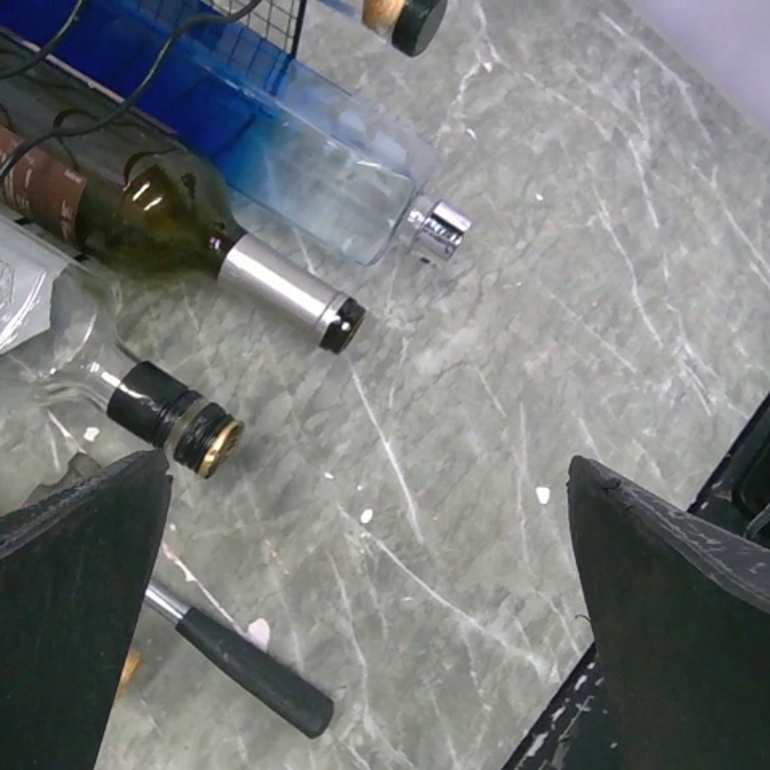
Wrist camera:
Once the picture is given a quarter turn to the right, is the black handle at pixel [252, 666] positioned lower or higher than the black cap at pixel [408, 32]? Higher.
If the photo were rotated 90 degrees clockwise, which would be further right: the black cap at pixel [408, 32] or the black handle at pixel [252, 666]? The black cap.
If the black handle at pixel [252, 666] were turned to face away from the black cap at pixel [408, 32], which way would it face in the image, left or right? Left.
